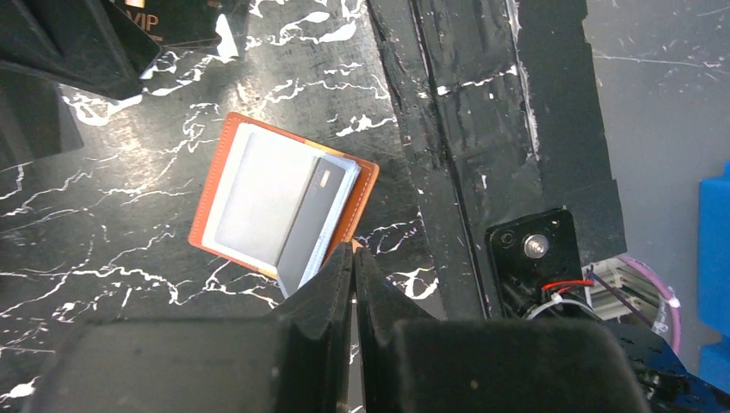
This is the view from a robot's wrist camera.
Q: i need the depth for the spot at x=556, y=149
Report lengths in cm. Return JSON.
A: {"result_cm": 28.4}
Q: What's the camera's distance to the spot at x=37, y=38, in cm? Return JSON.
A: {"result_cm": 14.6}
Q: From where this photo was taken, how far away is the spot at x=652, y=293, in cm? Return JSON.
A: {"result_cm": 31.7}
